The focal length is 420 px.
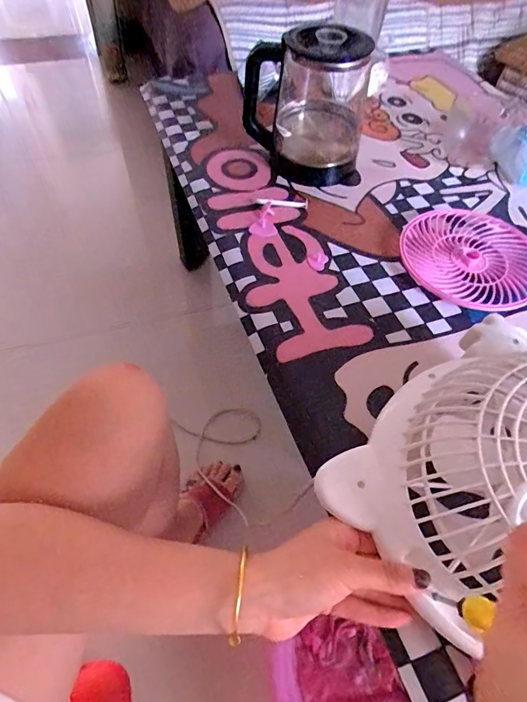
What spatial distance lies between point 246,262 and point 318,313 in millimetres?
122

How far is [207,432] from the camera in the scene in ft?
2.903

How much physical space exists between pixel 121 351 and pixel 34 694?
0.663 metres

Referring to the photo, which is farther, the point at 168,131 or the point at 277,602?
the point at 168,131

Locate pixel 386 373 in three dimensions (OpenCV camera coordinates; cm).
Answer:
(13.5, 2.4, 46.1)

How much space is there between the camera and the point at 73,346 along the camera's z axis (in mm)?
921

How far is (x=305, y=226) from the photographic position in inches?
23.47

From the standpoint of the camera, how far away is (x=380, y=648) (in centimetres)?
65.5

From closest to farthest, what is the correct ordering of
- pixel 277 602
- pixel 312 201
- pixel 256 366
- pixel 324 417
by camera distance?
pixel 277 602 → pixel 324 417 → pixel 312 201 → pixel 256 366

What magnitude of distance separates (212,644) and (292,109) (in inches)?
33.89

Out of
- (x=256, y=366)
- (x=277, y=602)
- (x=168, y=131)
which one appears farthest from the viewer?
(x=256, y=366)

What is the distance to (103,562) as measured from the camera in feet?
0.980

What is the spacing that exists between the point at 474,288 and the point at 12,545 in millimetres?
544

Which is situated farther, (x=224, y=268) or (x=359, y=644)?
(x=359, y=644)

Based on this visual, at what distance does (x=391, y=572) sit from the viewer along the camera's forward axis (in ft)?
0.984

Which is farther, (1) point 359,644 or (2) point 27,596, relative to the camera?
(1) point 359,644

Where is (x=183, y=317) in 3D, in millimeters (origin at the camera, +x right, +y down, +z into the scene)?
(-183, -76, 965)

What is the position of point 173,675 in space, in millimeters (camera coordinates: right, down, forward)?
(-140, 507, 659)

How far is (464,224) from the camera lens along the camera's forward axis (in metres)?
0.597

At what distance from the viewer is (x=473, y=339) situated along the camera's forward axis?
1.336 ft

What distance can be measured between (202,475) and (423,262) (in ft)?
1.728

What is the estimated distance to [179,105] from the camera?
0.757 metres

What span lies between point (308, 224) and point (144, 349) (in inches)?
20.28
